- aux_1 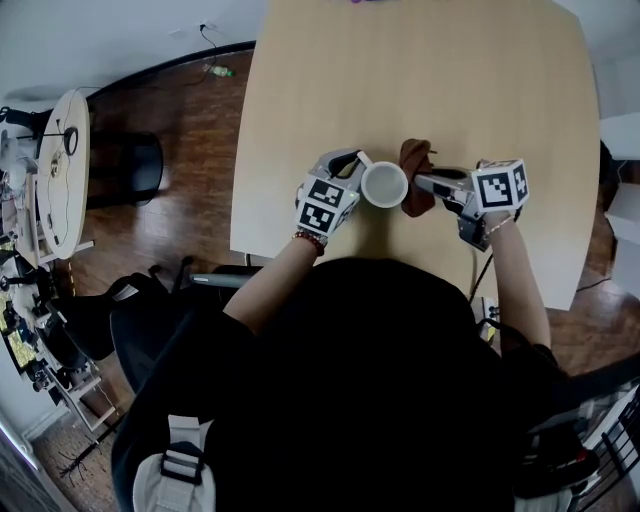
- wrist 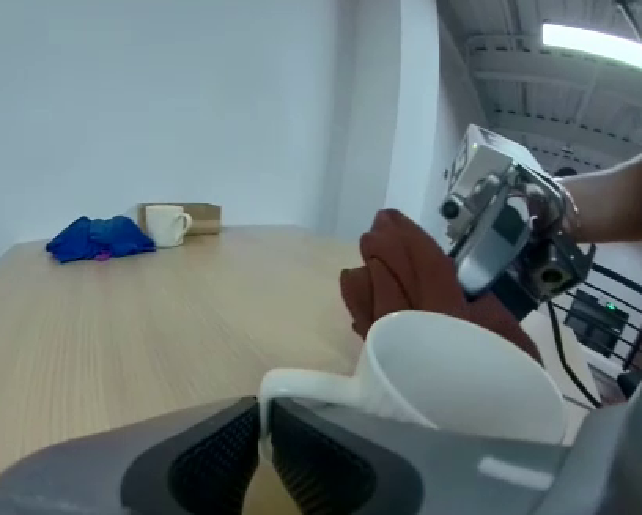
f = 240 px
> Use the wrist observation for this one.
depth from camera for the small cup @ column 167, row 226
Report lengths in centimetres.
43.9 cm
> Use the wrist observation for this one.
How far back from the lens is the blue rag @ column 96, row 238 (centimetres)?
32.3 cm
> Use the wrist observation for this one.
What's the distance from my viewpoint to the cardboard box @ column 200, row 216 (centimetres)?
58.6 cm
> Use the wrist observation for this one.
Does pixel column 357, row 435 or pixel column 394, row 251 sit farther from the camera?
Pixel column 394, row 251
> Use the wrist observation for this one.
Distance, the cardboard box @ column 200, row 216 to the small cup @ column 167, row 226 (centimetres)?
15.3 cm
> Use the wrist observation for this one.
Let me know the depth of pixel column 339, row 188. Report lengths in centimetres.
114.2 cm
